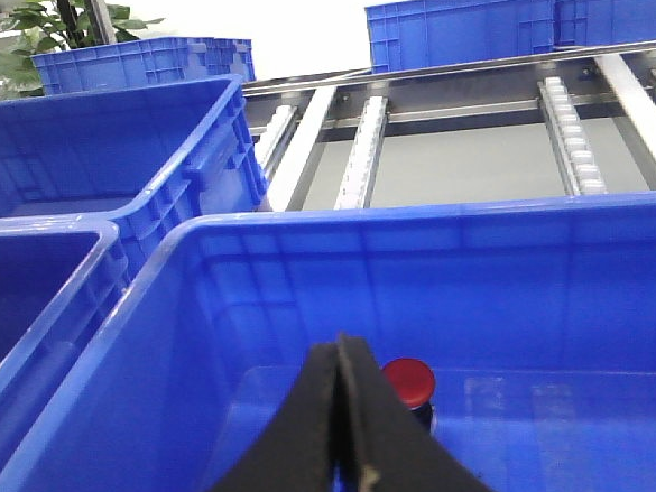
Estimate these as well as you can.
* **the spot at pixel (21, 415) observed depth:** 32cm
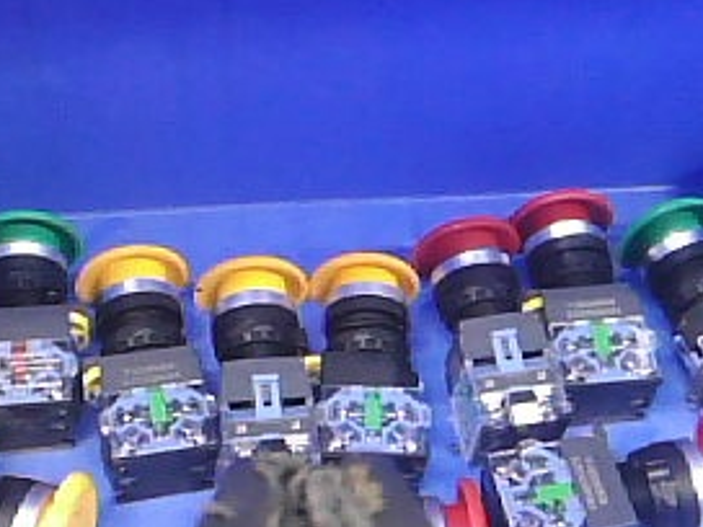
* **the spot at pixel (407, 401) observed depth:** 40cm
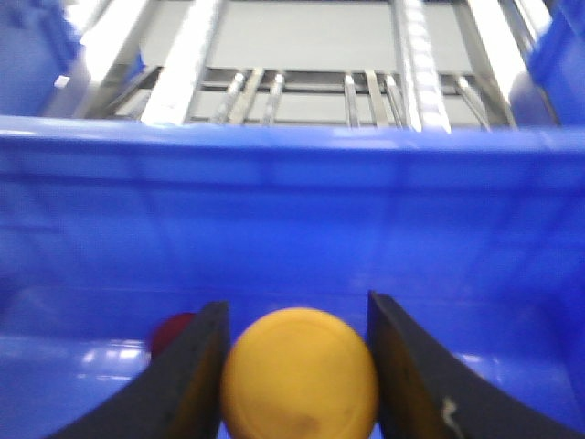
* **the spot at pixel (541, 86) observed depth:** 47cm
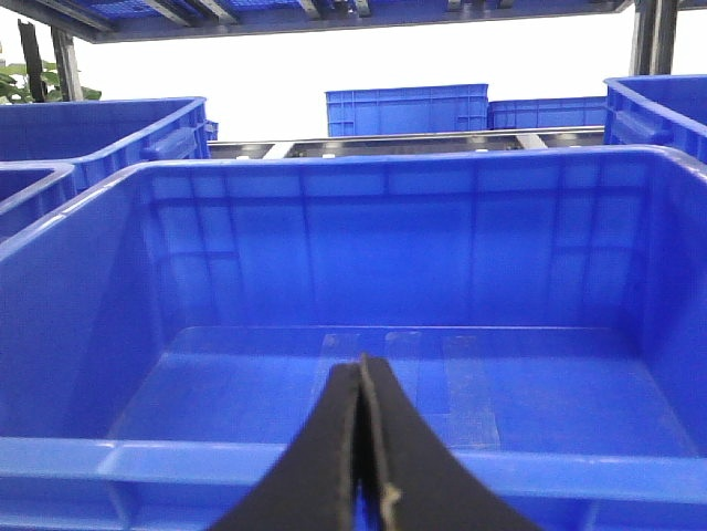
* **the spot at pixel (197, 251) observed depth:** 48cm
